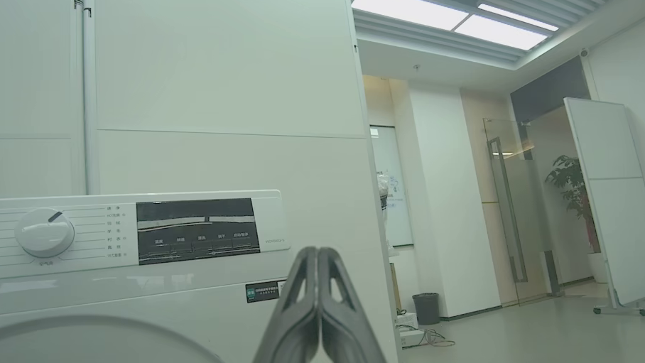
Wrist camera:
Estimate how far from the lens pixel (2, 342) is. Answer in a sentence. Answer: Its depth is about 0.32 m.
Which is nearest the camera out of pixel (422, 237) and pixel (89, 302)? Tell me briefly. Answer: Looks like pixel (89, 302).
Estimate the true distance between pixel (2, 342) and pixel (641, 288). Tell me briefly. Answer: Around 3.81 m, point to point.
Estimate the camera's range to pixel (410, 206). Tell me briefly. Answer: 3.59 m, roughly.
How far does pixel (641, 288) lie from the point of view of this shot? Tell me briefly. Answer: Around 2.72 m.
